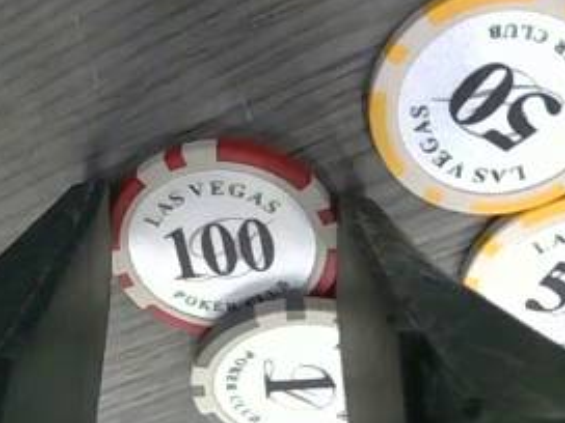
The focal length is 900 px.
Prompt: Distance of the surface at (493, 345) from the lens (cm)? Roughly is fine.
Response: about 9 cm

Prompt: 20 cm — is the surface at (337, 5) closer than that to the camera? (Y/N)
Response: Y

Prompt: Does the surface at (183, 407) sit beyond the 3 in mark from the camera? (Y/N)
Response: Y

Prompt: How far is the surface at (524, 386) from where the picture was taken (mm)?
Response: about 77 mm

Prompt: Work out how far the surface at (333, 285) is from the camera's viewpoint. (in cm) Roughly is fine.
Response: about 10 cm

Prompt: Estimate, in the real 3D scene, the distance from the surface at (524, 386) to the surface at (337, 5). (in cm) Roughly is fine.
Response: about 7 cm

